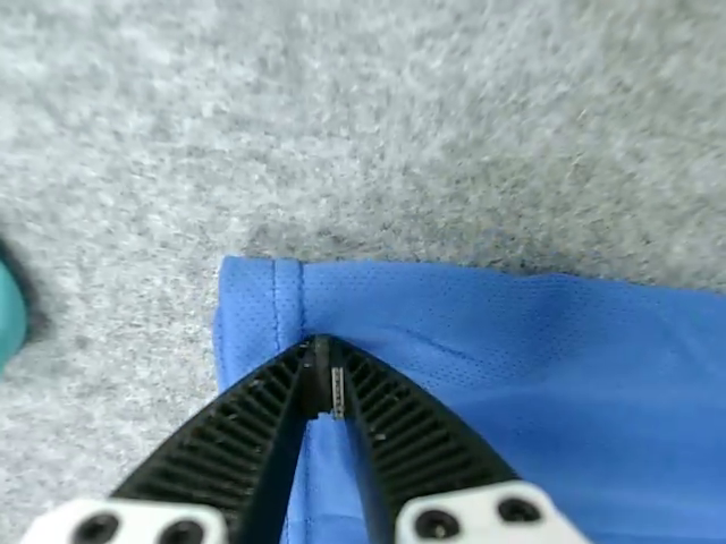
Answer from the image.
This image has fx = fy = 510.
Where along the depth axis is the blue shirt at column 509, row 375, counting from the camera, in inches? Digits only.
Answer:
4.9
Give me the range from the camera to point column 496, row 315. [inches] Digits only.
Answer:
4.7
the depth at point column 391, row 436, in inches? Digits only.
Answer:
3.6
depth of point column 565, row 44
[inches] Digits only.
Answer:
4.0
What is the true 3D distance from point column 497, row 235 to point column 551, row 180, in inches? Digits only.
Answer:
0.7
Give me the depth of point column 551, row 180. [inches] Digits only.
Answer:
4.5
